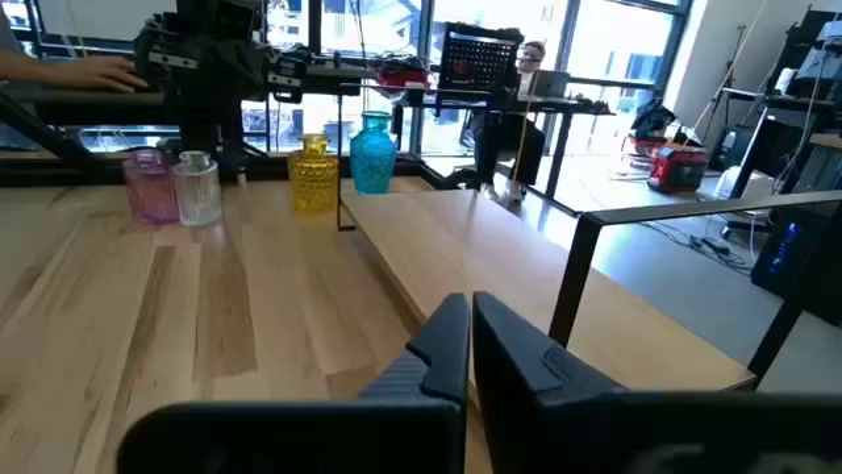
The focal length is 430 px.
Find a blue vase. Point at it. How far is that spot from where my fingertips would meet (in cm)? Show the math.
Where the fingertips would meet: pixel (471, 310), depth ~ 10.9 cm
Blue vase: pixel (372, 146), depth ~ 63.5 cm
Ahead = object depth - fingertip depth = 63.5 - 10.9 = 52.6 cm
Right of the fingertips ~ -9.6 cm
Down from the fingertips ~ -15.3 cm
Straight-line distance = sqrt(ahead**2 + right**2 + down**2) = sqrt(52.6**2 + (-9.6)**2 + (-15.3)**2) = 55.6 cm
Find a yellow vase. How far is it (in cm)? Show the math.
Location: (313, 166)
Edges: (313, 134), (313, 211)
Apparent size = 211 - 134 = 77 px
Actual size ~ 11.2 cm
Distance from the camera = focal length * actual size / apparent size = 430 * 11.2 / 77 = 62.5 cm
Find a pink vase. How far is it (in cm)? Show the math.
Location: (150, 188)
Edges: (144, 151), (155, 224)
Apparent size = sqrt((155 - 144)**2 + (224 - 151)**2) = 74 px
Actual size ~ 8.7 cm
Distance from the camera = focal length * actual size / apparent size = 430 * 8.7 / 74 = 50.6 cm
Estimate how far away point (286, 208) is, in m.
0.602
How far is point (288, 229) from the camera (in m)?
0.545
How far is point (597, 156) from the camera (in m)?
4.669
